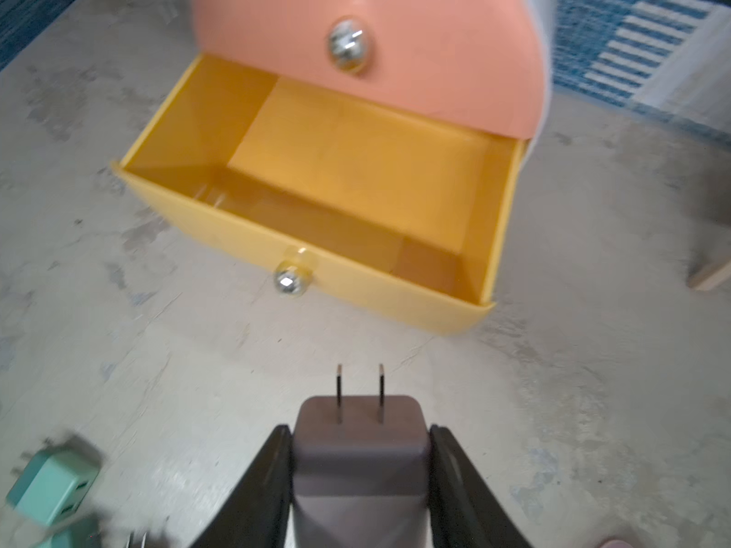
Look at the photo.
Estimate depth: the point at <395, 90>.
(a) 0.29 m (b) 0.18 m
(b) 0.18 m
Which lies at a shorter distance from the camera: the point at <169, 166> or the point at <31, 511>?
(a) the point at <31, 511> (b) the point at <169, 166>
(b) the point at <169, 166>
depth from camera for the point at <120, 432>
(a) 0.15 m (b) 0.29 m (c) 0.08 m (d) 0.04 m
(b) 0.29 m
Depth estimate for the point at <369, 427>, please.
(a) 0.18 m (b) 0.04 m (c) 0.02 m (d) 0.09 m
(d) 0.09 m
If I'm looking through this camera, how far away is the point at <444, 529>?
(a) 0.01 m (b) 0.08 m (c) 0.02 m (d) 0.04 m
(b) 0.08 m
